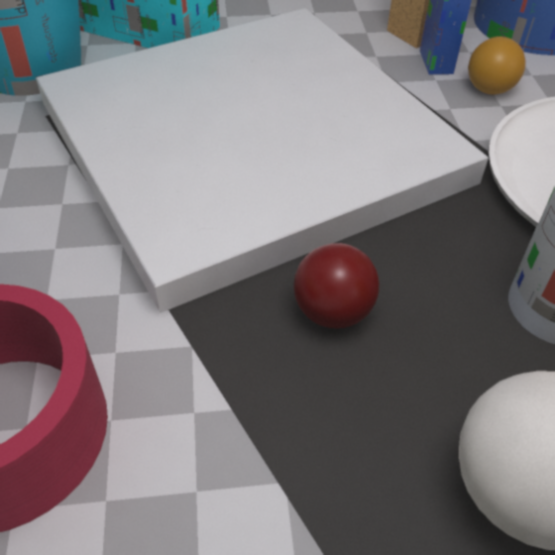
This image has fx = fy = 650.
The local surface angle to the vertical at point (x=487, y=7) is 1 deg.
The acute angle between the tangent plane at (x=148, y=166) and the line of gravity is 90 deg.
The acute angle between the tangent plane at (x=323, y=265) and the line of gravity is 66 deg.
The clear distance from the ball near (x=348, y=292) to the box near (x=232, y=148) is 0.8 inches.
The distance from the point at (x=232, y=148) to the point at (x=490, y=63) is 7.8 inches.
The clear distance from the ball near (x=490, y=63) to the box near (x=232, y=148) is 2.4 inches.
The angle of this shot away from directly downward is 41 deg.
